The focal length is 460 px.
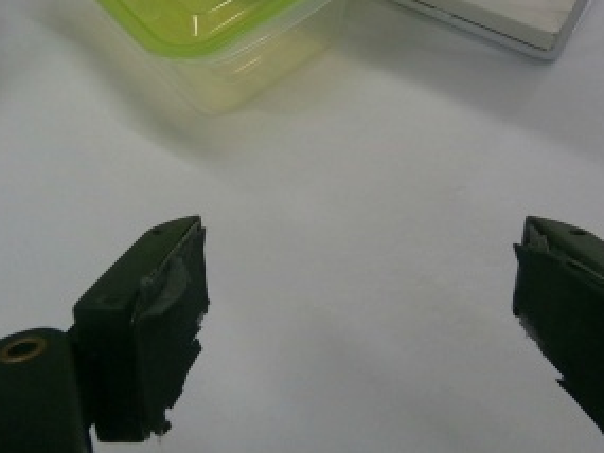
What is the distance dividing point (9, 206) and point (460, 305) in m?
0.197

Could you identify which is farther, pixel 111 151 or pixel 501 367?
pixel 111 151

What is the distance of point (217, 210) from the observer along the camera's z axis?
197mm

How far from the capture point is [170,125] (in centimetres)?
22.1

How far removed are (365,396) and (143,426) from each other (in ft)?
0.332

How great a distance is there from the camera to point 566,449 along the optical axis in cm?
14.3

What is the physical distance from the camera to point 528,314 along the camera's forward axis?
0.093 metres

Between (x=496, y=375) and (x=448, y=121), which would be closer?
(x=496, y=375)

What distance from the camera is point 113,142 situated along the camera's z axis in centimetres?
21.9

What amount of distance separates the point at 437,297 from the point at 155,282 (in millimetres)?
120

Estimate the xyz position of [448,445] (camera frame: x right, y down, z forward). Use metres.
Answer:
(0.048, 0.071, 0.147)

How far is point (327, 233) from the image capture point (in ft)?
0.612

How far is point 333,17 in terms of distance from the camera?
21.7cm

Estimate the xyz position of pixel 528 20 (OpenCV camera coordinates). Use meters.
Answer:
(0.106, -0.096, 0.208)

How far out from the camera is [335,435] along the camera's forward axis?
6.02 inches

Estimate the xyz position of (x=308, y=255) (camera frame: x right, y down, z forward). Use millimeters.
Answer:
(3, 11, 183)

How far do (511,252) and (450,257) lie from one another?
2.4 centimetres

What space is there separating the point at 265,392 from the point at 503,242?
0.348 feet

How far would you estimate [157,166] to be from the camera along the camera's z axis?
21.1 centimetres

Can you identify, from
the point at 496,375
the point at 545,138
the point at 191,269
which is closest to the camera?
the point at 191,269

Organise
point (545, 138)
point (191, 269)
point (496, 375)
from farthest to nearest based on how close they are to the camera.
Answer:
1. point (545, 138)
2. point (496, 375)
3. point (191, 269)

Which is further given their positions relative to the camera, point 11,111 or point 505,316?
point 11,111

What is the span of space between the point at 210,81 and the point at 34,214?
3.83 inches
